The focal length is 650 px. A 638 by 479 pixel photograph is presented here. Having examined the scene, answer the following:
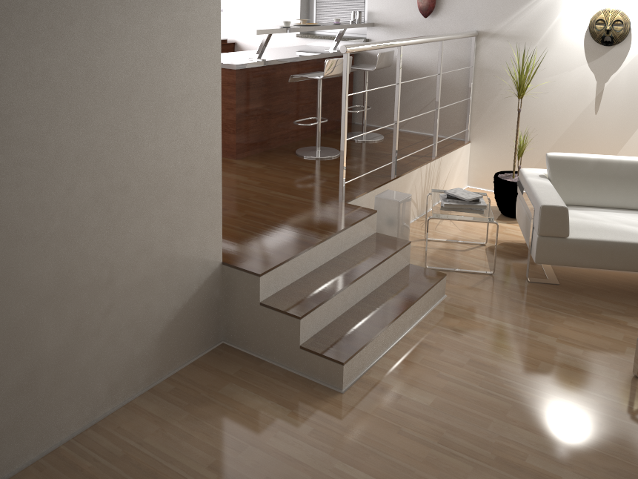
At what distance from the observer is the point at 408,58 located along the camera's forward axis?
6228 millimetres

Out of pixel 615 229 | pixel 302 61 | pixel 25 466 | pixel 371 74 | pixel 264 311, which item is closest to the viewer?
pixel 25 466

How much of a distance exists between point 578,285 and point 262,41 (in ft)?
9.94

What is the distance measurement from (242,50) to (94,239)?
5142 mm

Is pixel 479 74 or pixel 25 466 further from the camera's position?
pixel 479 74

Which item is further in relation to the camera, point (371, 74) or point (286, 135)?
point (371, 74)

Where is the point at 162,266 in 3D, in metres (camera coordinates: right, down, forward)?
(-0.72, 0.12, 3.07)

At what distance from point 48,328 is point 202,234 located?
34.2 inches

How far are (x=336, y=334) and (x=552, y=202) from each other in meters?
1.67

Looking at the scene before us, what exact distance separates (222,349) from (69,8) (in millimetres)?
1917

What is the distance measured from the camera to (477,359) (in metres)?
3.50

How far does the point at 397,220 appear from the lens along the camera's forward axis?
4.39 metres

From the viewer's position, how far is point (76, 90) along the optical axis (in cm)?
243

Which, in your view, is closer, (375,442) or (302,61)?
(375,442)

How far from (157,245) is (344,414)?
1.13 meters

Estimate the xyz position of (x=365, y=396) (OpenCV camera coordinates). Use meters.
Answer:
(0.22, 0.71, 3.20)

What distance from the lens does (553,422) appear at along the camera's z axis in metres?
3.06

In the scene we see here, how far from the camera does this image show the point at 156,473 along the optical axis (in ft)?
8.88

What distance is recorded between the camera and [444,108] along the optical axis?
6.19 metres

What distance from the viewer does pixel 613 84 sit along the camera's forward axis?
529cm

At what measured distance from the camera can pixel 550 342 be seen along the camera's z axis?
3.68m

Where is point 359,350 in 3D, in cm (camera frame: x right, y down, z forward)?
(20, 52, 328)

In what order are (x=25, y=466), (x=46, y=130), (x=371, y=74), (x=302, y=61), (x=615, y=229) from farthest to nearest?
(x=371, y=74)
(x=302, y=61)
(x=615, y=229)
(x=25, y=466)
(x=46, y=130)
